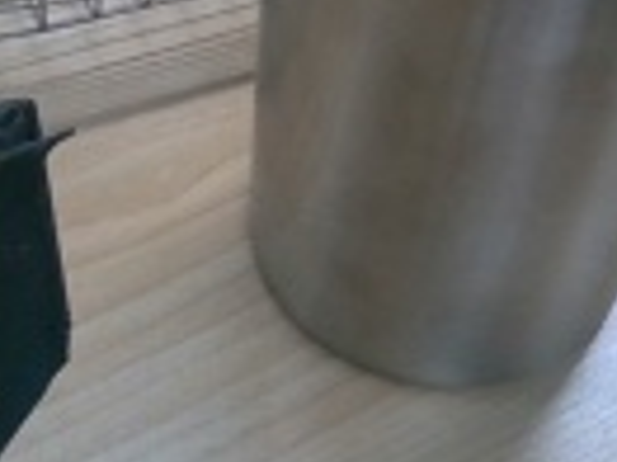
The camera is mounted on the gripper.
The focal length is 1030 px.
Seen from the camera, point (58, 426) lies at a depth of 0.207m.
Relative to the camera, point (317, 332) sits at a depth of 0.216m.
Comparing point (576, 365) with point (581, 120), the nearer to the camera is point (581, 120).
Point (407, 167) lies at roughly 0.167m from the camera.
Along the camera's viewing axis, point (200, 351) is 0.218m out.
